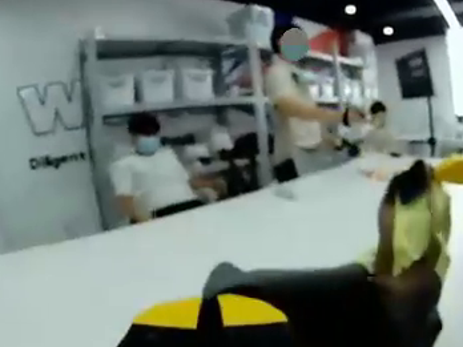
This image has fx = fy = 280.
Question: Determine the length of the garment @ (157, 177). (in m) No need to be exact.
Answer: 0.5 meters

